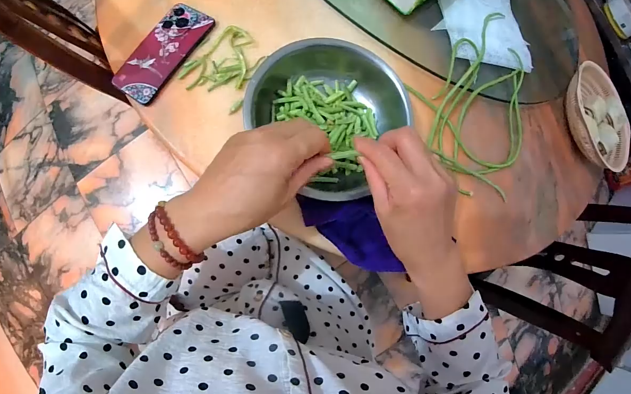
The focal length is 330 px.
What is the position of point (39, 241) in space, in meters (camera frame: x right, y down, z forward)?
(-1.097, 0.174, 0.955)

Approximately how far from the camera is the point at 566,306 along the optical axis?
52.85 inches

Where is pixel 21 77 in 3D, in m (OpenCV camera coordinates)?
(-1.344, -0.589, 0.980)

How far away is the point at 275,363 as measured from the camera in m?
0.273

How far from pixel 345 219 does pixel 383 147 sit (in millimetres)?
141

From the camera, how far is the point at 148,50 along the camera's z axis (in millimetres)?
391

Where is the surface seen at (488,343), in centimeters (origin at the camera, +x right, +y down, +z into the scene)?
(20.2, 16.1, 30.5)

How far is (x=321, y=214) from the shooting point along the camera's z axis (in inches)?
15.83

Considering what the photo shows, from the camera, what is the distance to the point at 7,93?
3.142ft

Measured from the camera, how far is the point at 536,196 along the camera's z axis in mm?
494

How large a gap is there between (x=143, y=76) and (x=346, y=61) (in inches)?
11.65

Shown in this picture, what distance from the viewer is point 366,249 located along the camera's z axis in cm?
41.2

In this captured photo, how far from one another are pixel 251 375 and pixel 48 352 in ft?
0.665

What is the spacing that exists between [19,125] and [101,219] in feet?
2.081

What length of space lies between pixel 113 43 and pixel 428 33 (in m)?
0.495

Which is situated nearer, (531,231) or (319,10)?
(319,10)

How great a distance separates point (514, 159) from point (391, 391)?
1.353ft

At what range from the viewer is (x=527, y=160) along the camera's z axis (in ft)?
1.608

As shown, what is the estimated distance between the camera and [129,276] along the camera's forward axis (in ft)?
0.795
